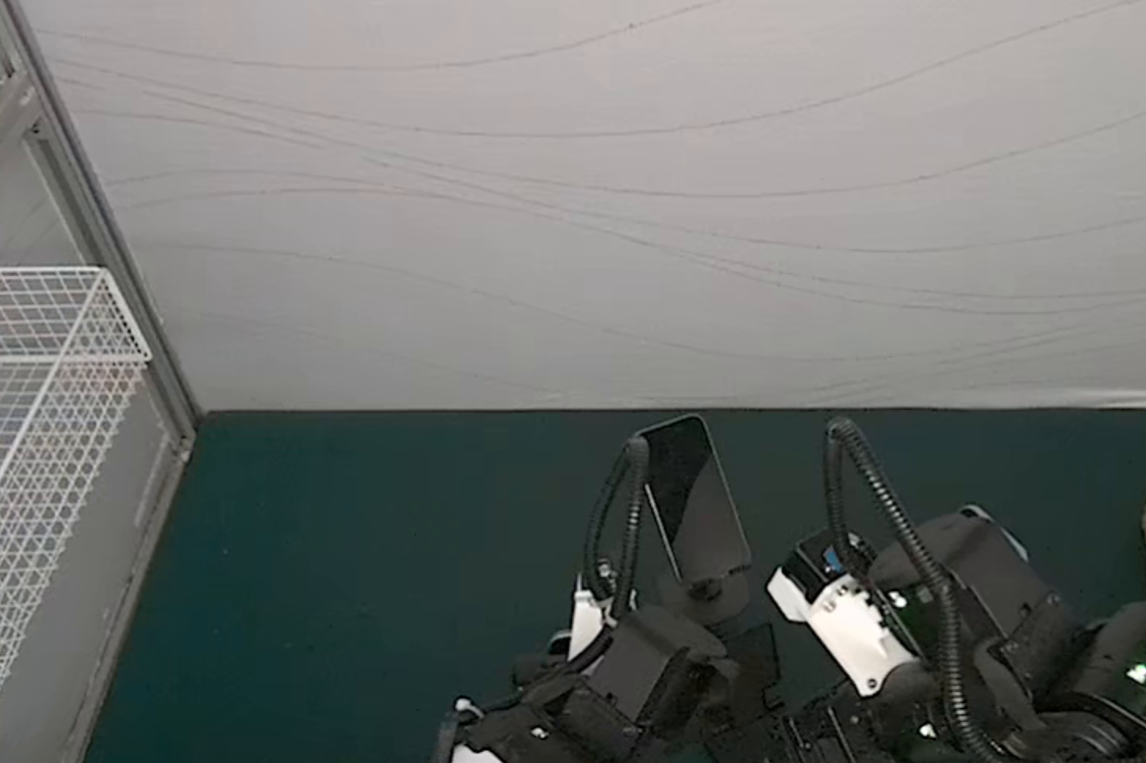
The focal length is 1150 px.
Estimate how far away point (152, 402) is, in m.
1.22
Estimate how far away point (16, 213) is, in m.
0.99
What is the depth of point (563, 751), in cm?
62.5
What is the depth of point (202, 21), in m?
0.93
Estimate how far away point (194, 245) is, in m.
1.10
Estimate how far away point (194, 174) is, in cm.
105.1
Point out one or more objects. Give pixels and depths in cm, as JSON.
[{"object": "black phone", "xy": [680, 461], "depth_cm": 102.2}, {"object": "black round stand back", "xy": [694, 601], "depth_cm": 109.3}]
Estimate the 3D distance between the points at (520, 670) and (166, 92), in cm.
60.6
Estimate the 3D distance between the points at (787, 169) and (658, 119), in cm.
13.4
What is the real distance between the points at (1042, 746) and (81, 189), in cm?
95.3
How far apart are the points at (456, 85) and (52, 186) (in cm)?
37.7
